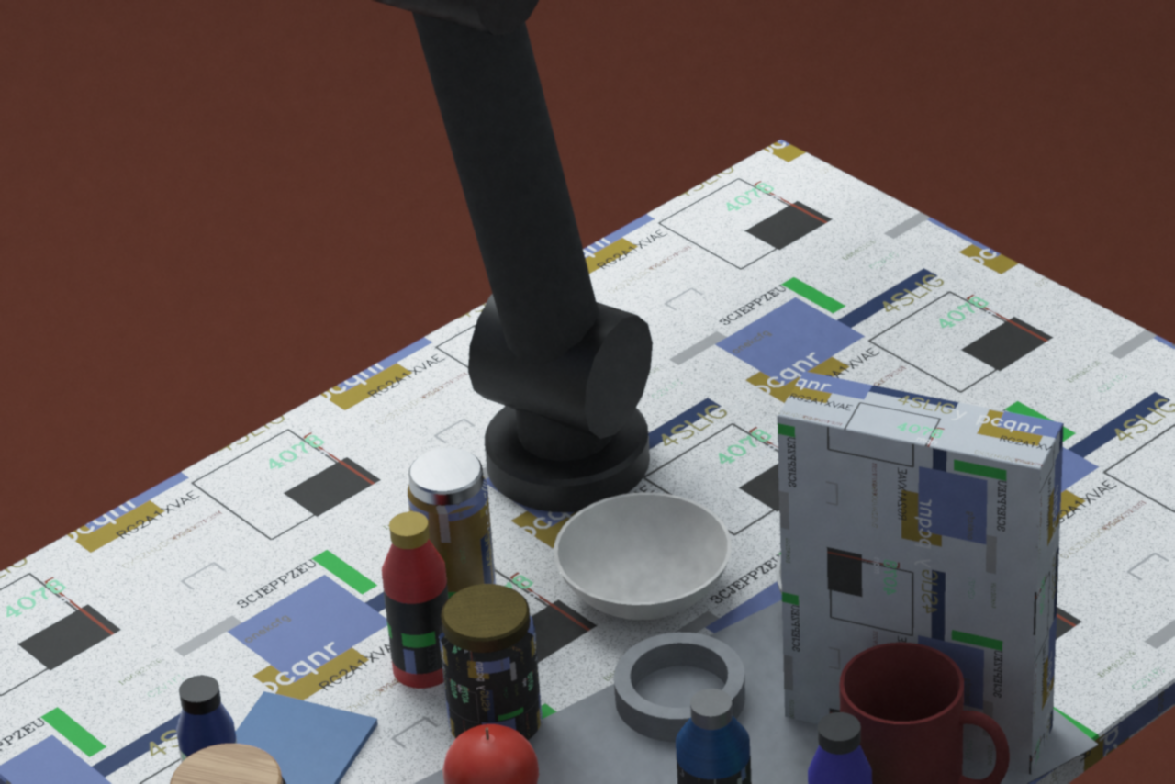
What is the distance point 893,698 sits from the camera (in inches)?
101.78

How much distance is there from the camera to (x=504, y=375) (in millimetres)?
2841

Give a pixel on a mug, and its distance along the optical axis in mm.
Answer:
[914, 715], 2593 mm

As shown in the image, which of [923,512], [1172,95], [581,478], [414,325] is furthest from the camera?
[1172,95]

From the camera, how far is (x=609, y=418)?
2851 millimetres

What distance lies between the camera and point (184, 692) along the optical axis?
253.5 centimetres

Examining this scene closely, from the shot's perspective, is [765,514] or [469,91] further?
[765,514]

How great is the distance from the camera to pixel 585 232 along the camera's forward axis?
4.918 metres

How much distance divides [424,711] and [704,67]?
8.829 ft

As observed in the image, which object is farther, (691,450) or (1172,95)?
(1172,95)

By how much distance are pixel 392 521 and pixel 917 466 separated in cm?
42.9

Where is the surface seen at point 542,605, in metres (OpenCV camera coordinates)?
(-0.037, 0.172, 2.789)

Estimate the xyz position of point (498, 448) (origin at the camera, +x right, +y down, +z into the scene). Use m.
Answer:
(-0.074, 0.047, 2.902)

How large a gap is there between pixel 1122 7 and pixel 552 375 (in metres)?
2.727

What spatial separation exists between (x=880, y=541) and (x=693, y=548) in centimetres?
31.8

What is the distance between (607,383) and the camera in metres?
2.829

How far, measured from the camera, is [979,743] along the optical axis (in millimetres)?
2599

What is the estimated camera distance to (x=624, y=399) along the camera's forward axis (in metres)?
2.864
